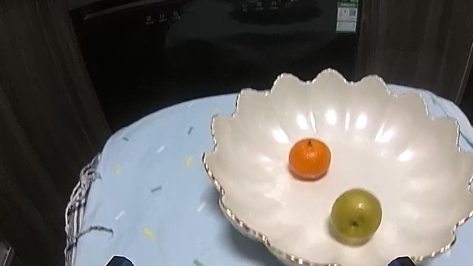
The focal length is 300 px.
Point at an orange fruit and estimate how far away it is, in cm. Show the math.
Location: (309, 156)
Endpoints: (288, 159), (330, 159)
Span in the image = 330 - 288 = 42 px
Actual span ≈ 4.6 cm
Depth = focal length * actual span / span in the image = 300 * 4.6 / 42 = 32.9 cm
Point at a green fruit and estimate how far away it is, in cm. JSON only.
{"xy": [356, 214], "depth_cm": 25.2}
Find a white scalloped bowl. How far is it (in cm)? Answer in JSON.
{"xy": [383, 138], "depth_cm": 36.5}
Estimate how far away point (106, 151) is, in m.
0.391
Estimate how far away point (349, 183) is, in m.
0.329
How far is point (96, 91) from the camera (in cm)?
60.8
